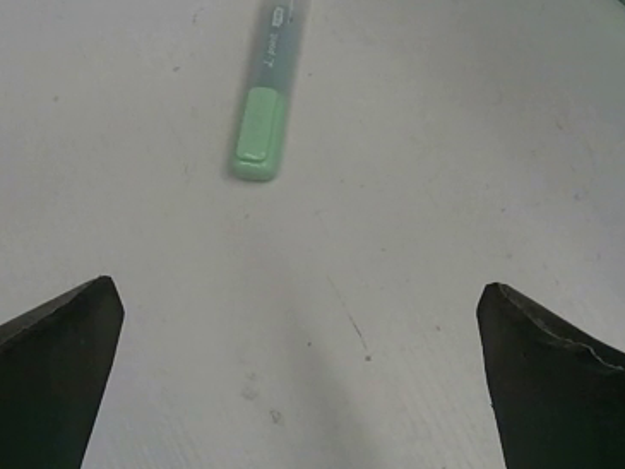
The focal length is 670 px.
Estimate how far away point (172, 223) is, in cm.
32.7
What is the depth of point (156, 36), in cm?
36.9
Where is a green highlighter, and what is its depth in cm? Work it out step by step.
Position in the image: (259, 151)
Edge pixels: (251, 76), (291, 84)
Size in the image = √((291 - 251)² + (84 - 76)²) = 41 px
Physical size ≈ 2.1 cm
Depth = focal length · physical size / size in the image = 670 · 2.1 / 41 = 34.3 cm
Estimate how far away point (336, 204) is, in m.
0.329
